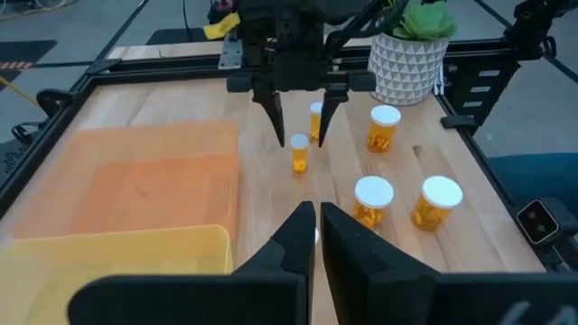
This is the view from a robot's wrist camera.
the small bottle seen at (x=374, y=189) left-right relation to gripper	right
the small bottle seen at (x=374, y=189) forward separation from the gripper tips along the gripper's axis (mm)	222
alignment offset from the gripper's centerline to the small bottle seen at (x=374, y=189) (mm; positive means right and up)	88, -90
